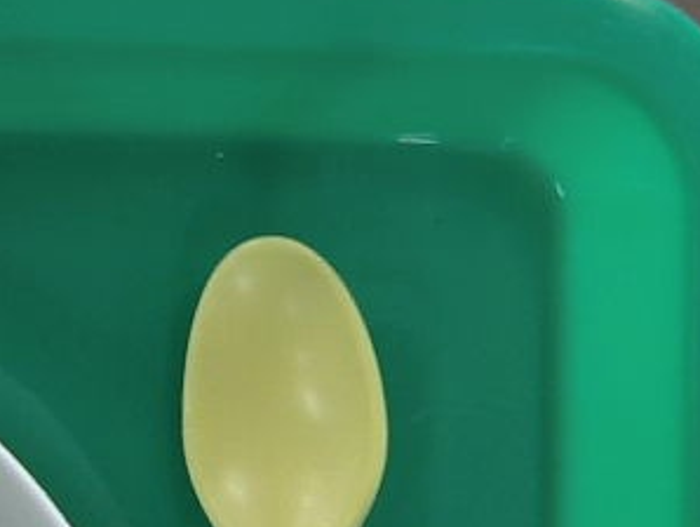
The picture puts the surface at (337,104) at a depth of 18.3 cm.
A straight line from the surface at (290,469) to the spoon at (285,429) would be 0.7 cm long.
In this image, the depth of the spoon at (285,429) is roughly 18.3 cm.
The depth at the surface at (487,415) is 19.8 cm.
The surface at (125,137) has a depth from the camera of 18.7 cm.
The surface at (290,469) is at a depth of 18.2 cm.
